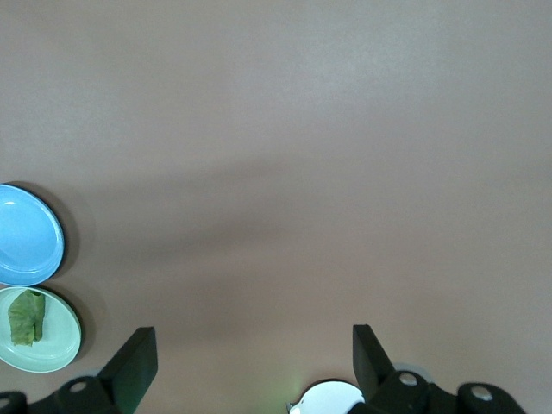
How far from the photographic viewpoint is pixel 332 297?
25.16 inches

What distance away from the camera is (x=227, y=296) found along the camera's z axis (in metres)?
0.646

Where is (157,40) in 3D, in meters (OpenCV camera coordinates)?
(-0.190, -0.265, 0.521)

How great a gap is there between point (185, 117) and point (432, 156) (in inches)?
16.48

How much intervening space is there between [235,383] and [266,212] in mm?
388

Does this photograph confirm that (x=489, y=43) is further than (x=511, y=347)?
No

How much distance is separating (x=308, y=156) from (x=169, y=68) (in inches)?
10.46

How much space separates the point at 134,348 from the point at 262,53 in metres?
0.494

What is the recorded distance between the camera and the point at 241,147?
1.850 feet

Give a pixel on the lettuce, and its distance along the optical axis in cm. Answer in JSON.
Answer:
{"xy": [26, 316], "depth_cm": 65.0}

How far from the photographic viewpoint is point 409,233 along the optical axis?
1.957 feet

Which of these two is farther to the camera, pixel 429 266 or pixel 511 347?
pixel 511 347

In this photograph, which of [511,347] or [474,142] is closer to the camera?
[474,142]

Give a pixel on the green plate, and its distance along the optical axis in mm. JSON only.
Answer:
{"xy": [60, 344], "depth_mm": 677}

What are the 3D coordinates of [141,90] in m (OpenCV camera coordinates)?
(-0.224, -0.194, 0.544)

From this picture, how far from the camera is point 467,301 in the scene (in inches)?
24.84

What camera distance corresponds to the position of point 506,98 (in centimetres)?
52.7

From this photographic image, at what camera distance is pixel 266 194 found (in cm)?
58.6

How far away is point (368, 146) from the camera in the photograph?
1.824 ft
